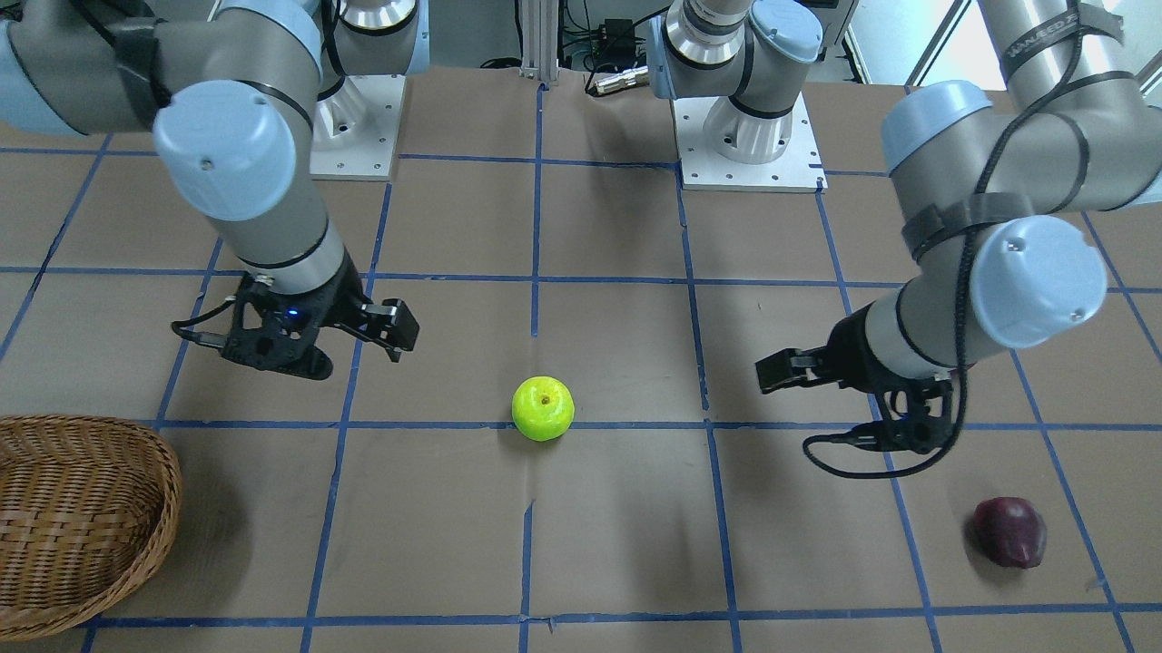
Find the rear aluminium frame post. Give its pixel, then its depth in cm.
(539, 62), 116.1 cm
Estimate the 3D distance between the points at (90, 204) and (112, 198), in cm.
3.2
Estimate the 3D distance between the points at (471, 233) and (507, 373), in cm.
25.5
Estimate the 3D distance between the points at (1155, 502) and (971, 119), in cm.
73.7
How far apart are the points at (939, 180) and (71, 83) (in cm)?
59.9
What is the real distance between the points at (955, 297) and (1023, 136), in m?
0.123
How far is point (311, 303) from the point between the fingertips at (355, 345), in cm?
17.4
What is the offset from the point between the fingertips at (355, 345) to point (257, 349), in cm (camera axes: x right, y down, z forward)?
-1.2, 0.0, -17.9
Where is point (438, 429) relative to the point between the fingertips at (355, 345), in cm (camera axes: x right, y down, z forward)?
5.0, 11.6, 16.6
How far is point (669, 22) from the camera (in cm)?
89.6
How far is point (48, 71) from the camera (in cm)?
43.1
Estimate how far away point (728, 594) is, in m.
0.759
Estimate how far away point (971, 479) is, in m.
0.843
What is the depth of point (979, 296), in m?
0.398
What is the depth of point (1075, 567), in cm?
79.5
